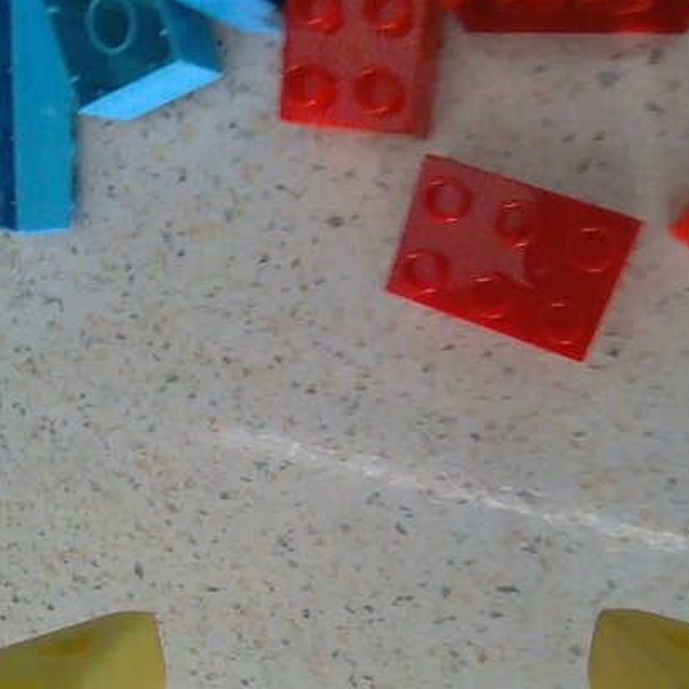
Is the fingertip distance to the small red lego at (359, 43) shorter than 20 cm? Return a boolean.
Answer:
true
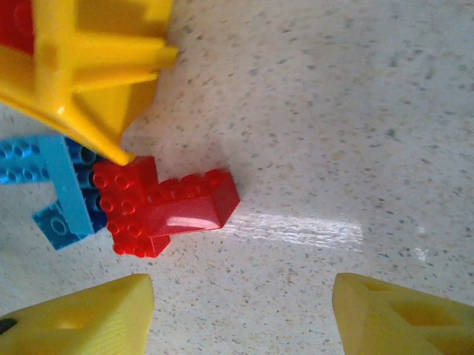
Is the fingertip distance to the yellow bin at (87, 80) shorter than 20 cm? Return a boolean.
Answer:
true
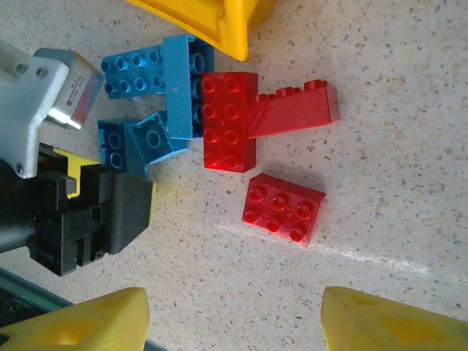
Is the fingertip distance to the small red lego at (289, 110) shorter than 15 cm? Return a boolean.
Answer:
true
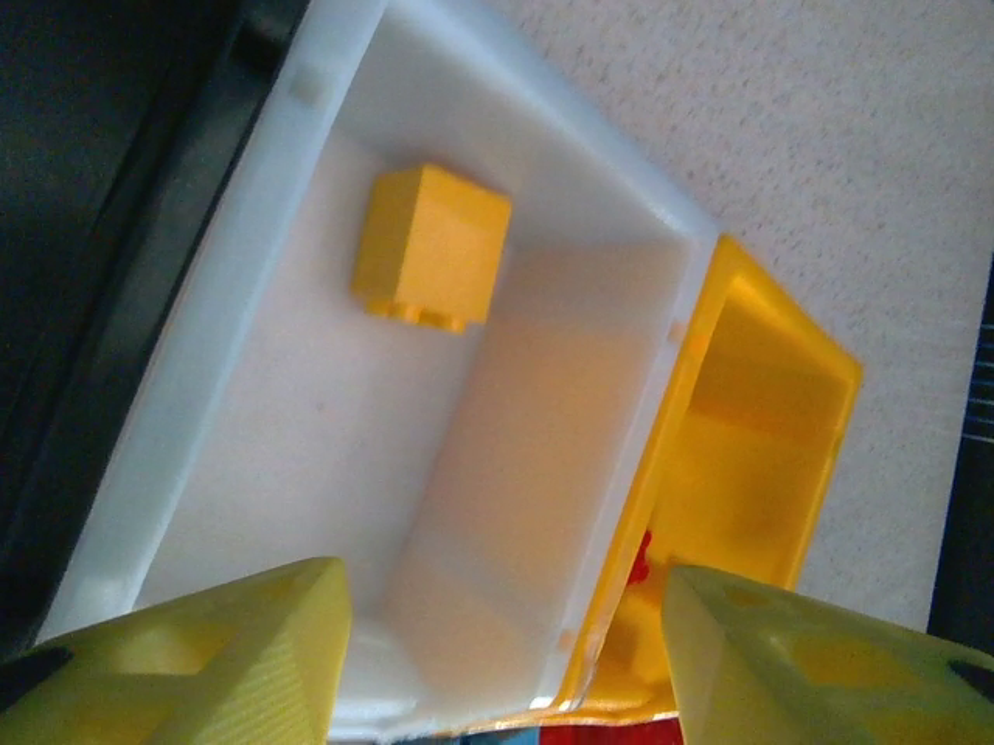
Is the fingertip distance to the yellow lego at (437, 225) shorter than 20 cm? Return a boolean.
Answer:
true
